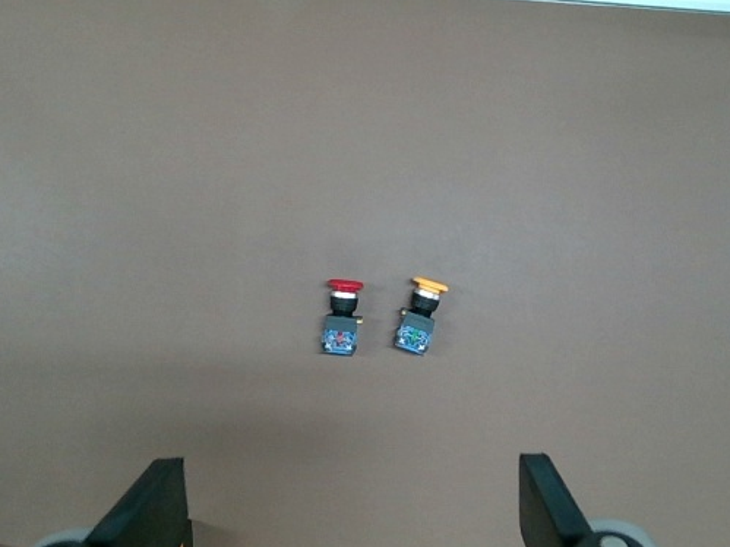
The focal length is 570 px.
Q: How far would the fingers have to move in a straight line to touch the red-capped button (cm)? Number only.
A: 43.3
